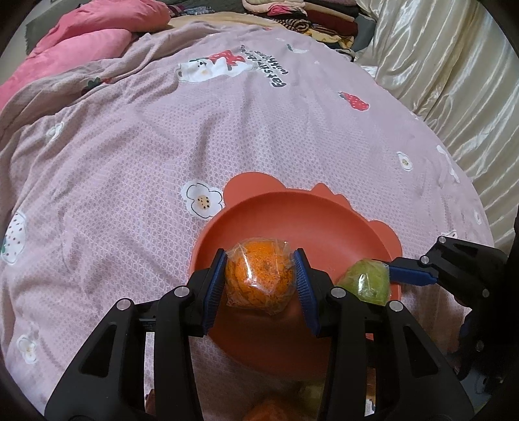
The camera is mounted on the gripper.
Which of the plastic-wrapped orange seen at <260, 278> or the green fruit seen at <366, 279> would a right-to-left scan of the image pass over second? The plastic-wrapped orange.
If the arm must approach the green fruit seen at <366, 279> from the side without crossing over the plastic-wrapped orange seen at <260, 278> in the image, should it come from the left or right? Right.
